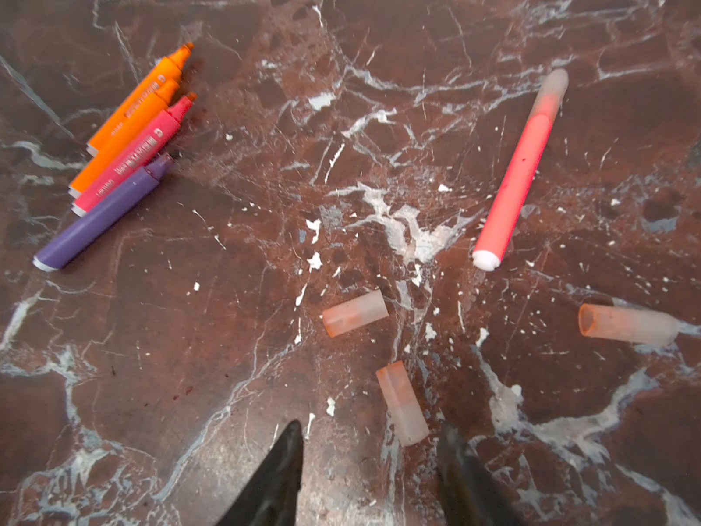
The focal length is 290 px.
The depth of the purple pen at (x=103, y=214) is 9.0 inches.
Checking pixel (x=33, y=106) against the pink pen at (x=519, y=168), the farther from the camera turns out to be pixel (x=33, y=106).
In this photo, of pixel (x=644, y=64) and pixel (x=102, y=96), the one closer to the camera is pixel (x=644, y=64).
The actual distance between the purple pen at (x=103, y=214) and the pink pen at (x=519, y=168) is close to 11.3 inches.
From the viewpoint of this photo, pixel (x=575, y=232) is 6.5 inches away.
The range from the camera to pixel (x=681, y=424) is 5.1 inches.
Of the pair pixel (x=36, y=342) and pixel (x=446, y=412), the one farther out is pixel (x=36, y=342).
